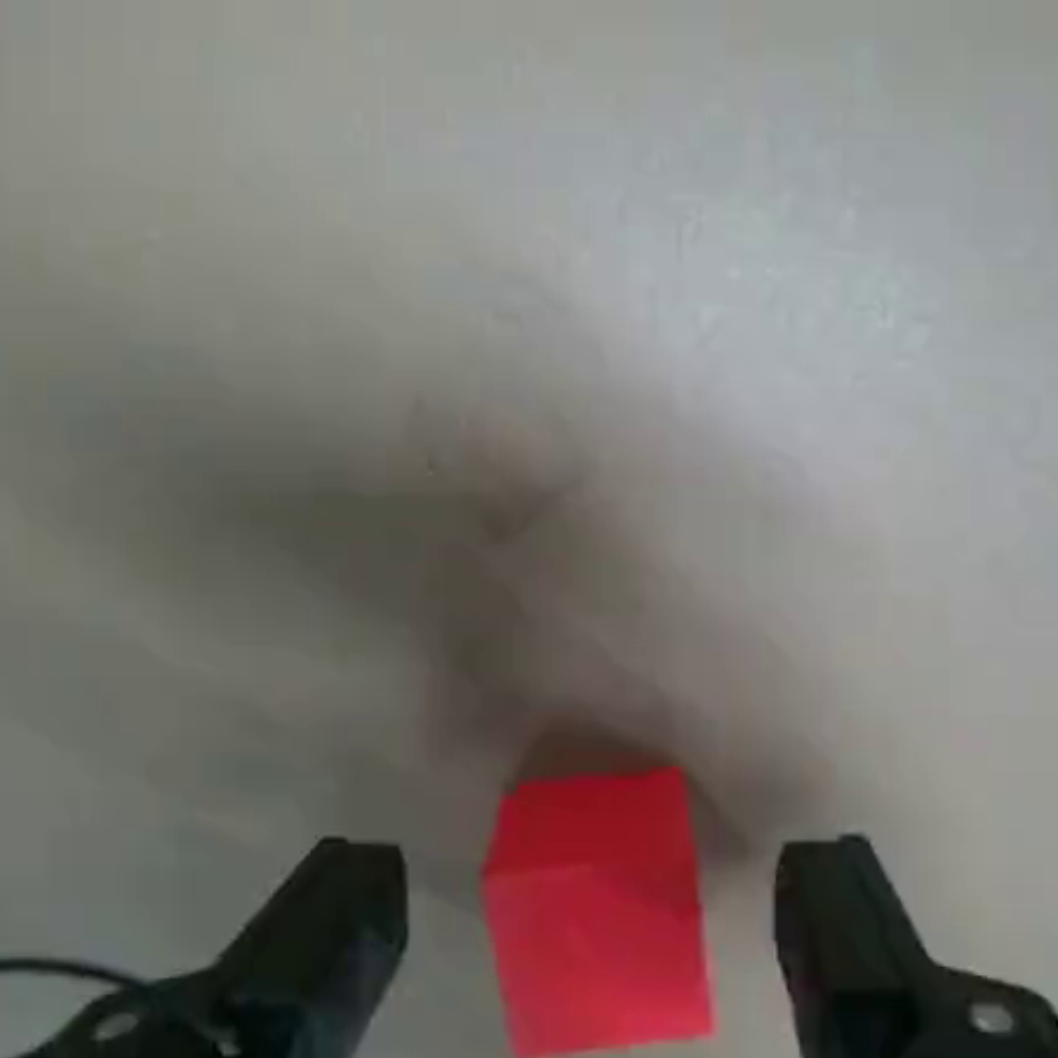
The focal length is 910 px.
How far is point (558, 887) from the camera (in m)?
0.142
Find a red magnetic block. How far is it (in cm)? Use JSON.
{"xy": [588, 875], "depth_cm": 14.2}
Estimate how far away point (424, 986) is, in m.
0.186
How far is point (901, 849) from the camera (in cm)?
18.4
